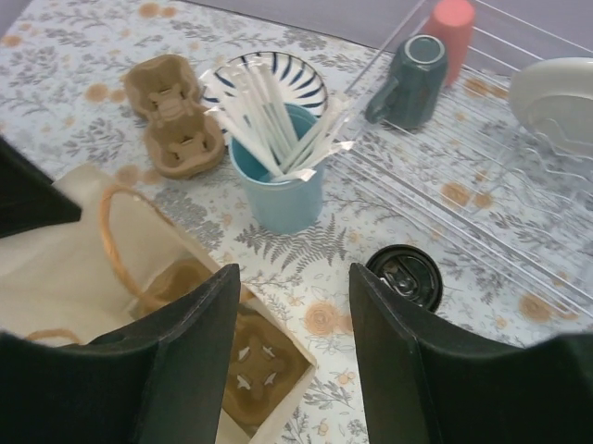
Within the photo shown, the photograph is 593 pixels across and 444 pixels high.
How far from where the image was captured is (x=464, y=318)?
0.470 meters

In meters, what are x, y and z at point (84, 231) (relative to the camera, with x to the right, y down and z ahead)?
(-0.168, 0.004, 0.287)

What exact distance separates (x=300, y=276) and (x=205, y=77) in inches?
10.81

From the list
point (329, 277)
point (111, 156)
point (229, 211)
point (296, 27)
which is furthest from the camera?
point (296, 27)

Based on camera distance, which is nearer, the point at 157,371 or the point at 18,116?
the point at 157,371

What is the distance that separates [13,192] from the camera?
0.749 ft

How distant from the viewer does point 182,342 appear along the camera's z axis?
7.7 centimetres

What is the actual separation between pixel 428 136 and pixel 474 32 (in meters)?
0.176

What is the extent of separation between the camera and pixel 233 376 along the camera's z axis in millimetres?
454

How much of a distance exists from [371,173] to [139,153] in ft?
1.196

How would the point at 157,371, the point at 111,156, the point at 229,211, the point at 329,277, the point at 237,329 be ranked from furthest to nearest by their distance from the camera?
the point at 111,156 > the point at 229,211 > the point at 329,277 > the point at 237,329 > the point at 157,371

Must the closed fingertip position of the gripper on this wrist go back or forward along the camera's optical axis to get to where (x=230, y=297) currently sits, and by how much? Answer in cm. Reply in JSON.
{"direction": "back", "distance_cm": 2.0}

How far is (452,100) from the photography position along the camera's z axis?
0.587 metres

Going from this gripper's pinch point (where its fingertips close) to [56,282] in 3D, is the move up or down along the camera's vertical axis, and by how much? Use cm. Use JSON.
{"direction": "down", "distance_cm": 2.6}

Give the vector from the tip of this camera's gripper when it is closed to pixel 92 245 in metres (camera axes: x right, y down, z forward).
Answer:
(-0.169, -0.003, 0.151)

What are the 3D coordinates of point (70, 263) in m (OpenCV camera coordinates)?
(-0.183, 0.030, 0.292)

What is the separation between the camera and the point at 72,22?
0.683 metres

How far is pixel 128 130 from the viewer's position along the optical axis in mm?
591

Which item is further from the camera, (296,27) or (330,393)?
(296,27)

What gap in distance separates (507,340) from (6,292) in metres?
0.525

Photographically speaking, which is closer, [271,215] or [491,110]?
[271,215]

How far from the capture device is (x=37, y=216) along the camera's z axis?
0.248m

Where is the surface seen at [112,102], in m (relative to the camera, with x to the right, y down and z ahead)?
(-0.313, -0.211, 0.613)

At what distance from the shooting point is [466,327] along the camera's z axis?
0.467m

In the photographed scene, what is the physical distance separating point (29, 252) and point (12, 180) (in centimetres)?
6.2

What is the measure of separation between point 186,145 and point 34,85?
0.328 metres

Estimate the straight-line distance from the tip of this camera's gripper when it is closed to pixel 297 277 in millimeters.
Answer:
352
